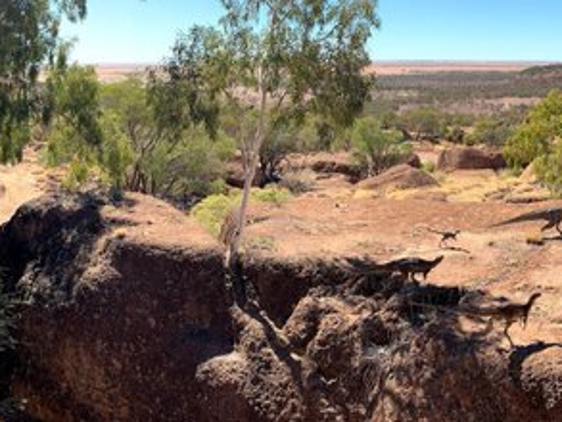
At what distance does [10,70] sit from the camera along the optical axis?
1877 cm

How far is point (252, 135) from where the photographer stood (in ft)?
128

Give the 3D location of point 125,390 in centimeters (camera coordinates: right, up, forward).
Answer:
(-243, -281, 1323)

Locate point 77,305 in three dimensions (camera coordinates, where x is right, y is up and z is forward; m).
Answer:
(-3.34, -1.56, 13.93)

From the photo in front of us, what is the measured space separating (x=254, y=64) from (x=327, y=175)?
3360 cm

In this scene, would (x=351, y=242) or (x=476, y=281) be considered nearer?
(x=476, y=281)

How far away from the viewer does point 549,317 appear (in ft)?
33.2

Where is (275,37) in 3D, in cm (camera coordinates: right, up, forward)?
(-8, 264, 1282)

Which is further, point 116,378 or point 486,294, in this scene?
point 116,378

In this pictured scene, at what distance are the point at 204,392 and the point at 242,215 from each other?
2.78m

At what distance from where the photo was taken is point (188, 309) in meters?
13.3

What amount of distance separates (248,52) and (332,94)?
1.47 meters

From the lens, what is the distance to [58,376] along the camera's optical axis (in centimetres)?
1411

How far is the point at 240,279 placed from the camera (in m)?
13.3

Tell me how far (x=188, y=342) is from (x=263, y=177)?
29.1 meters

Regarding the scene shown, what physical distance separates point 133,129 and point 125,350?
20.1 metres

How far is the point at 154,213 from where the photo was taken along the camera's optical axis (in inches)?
619

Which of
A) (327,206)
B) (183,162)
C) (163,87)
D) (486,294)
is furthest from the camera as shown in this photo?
(183,162)

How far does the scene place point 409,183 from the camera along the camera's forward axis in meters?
34.0

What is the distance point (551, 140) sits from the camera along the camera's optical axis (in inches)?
1182

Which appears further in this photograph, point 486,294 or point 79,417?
point 79,417

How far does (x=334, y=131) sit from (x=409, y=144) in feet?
127

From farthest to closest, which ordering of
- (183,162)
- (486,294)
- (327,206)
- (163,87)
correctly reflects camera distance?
(183,162) → (327,206) → (163,87) → (486,294)
